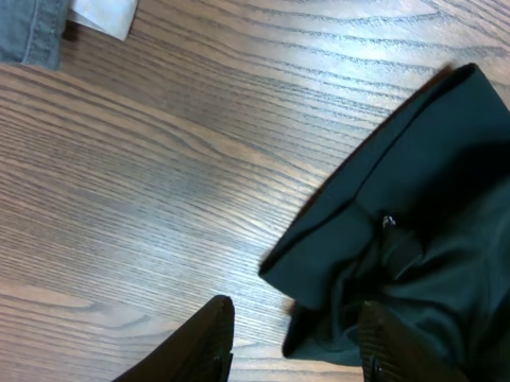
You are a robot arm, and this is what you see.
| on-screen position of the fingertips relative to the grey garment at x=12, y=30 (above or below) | below |
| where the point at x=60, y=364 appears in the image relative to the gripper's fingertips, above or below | below |
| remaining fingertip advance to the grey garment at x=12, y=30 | 99 millimetres |
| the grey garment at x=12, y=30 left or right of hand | left |
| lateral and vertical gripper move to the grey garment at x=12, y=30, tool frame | left by 129 millimetres, up by 70 millimetres |
